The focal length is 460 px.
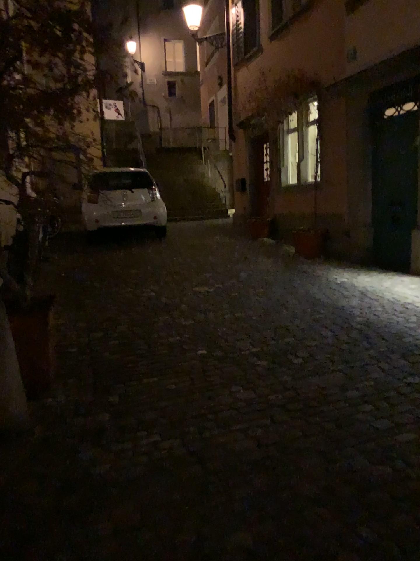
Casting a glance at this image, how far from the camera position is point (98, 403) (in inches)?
114

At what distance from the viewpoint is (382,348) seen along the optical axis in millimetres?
3414

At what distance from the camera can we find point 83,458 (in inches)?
91.3

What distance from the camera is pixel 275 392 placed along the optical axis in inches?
113

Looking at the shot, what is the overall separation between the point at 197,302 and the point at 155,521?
3.06m

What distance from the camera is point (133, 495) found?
201 centimetres

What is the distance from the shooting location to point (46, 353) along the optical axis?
292cm

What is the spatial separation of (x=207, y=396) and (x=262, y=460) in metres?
0.75

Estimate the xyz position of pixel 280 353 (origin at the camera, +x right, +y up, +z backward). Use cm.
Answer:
(53, -59, -347)

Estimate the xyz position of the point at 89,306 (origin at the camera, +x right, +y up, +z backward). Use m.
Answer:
(-1.25, -0.34, -4.86)

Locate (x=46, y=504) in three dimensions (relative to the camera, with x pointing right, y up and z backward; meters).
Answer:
(-0.70, -0.99, -2.00)

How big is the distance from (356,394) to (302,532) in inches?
46.3

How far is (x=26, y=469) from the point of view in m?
2.26

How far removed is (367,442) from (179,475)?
0.93 meters

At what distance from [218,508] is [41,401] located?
1.50m

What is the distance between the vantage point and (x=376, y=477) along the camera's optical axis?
2012mm

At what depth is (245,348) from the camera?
361 centimetres

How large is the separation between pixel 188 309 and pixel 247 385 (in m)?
1.75
